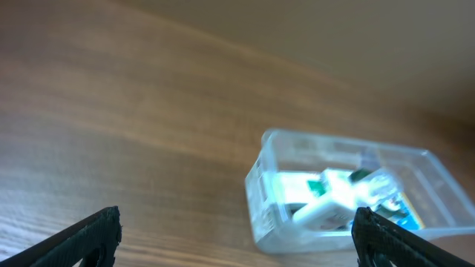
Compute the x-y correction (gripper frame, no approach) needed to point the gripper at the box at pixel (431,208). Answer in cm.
right by 30.9 cm, down by 20.2 cm
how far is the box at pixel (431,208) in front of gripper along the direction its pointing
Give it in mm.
219 mm
